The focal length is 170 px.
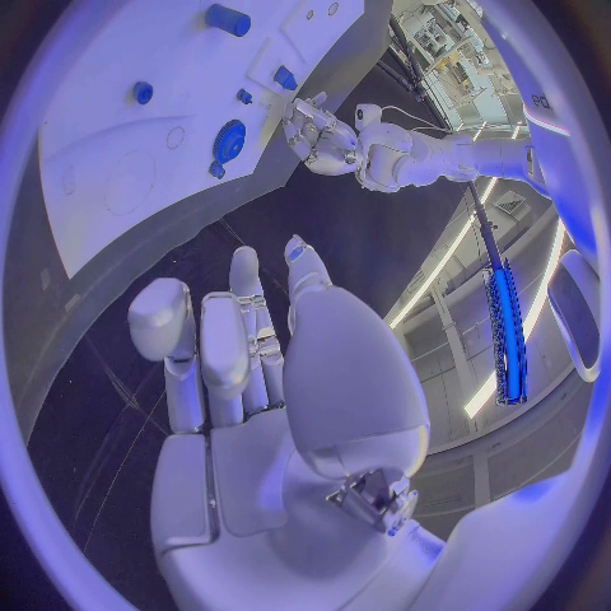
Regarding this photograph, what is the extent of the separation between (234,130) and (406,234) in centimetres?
132.0

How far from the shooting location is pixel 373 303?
1.314 m

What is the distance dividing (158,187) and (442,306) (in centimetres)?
295.1

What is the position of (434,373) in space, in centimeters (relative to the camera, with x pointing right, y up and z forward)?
(212.8, -86.0, 213.3)

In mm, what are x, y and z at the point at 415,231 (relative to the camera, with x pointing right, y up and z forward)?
(898, 462, 1107)

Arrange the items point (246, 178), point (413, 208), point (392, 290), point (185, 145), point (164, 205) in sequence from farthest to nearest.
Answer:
point (392, 290) → point (413, 208) → point (246, 178) → point (164, 205) → point (185, 145)

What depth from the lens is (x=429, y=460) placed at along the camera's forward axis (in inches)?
43.20

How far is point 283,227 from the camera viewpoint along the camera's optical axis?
1.071 meters

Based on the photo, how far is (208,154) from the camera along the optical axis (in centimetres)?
19.6

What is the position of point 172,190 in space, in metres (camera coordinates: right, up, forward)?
(-0.177, 0.128, 0.180)

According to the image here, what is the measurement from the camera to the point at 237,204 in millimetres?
446

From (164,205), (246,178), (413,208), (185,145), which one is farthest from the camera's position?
(413,208)

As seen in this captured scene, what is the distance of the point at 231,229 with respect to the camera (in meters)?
1.044

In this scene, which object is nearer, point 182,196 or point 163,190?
point 163,190

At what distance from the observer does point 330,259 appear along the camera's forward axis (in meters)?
1.178

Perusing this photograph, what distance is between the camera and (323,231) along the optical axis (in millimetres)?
1097

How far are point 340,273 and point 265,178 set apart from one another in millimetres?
842

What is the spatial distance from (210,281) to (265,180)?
0.565 metres

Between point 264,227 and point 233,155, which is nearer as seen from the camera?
point 233,155

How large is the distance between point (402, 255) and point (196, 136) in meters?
1.400

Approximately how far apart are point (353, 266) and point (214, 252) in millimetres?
932

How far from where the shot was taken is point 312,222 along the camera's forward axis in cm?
106.9

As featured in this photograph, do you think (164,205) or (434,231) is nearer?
(164,205)
